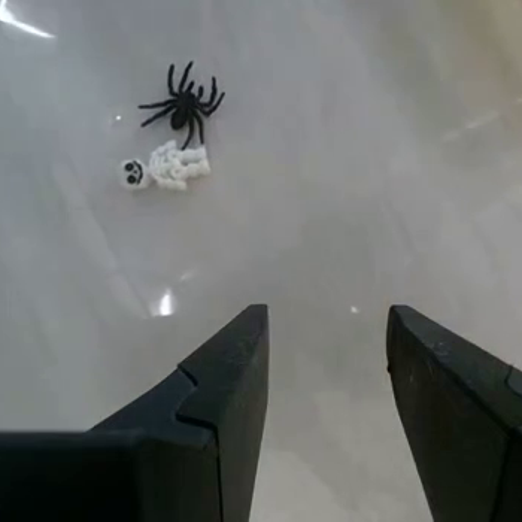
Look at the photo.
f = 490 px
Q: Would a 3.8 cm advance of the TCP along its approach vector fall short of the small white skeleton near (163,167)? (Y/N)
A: Y
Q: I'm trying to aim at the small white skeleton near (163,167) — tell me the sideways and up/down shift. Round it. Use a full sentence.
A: To line the gripper up with the small white skeleton near (163,167), it should move 6 cm left and 2 cm up.
